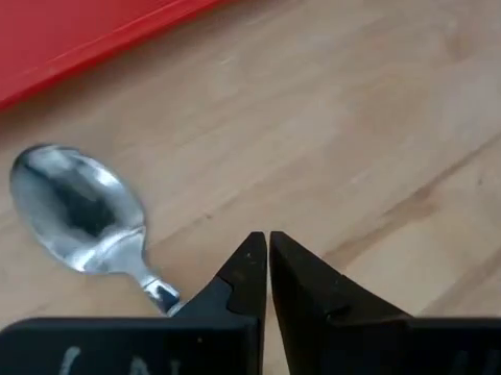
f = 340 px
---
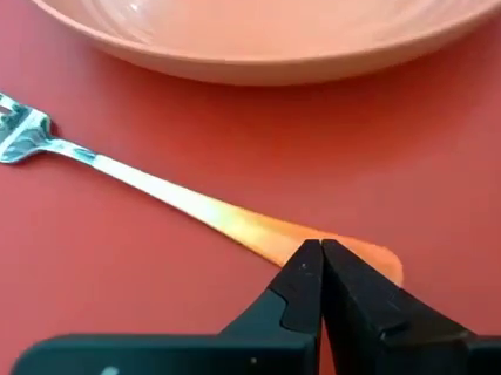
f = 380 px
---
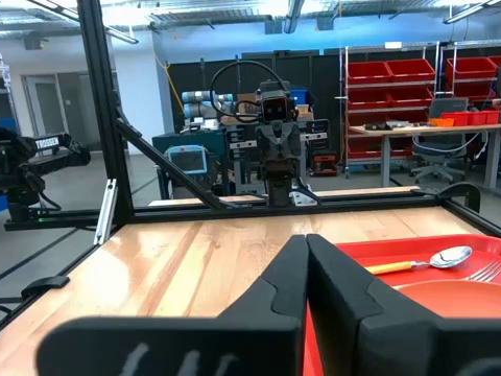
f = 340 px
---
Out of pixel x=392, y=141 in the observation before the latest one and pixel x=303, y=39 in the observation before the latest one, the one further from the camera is pixel x=303, y=39 in the observation before the latest one.
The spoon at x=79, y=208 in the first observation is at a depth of 14.0 cm.
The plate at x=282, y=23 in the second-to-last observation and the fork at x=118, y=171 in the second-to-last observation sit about 10.0 cm from each other.
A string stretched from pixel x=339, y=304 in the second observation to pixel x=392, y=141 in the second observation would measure 8.3 cm.
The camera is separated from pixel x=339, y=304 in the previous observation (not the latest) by 7.9 cm.
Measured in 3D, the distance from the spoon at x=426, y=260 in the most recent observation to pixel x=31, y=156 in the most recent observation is 84.7 cm.
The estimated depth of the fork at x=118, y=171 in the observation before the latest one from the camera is 15.8 cm.
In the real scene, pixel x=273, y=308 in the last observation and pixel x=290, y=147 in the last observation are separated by 53.6 cm, point to point.
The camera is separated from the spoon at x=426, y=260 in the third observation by 49.4 cm.
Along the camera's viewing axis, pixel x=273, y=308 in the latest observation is 6.1 cm out.
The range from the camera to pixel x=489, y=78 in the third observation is 313.3 cm.
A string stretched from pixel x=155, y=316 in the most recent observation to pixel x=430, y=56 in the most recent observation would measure 379.4 cm.
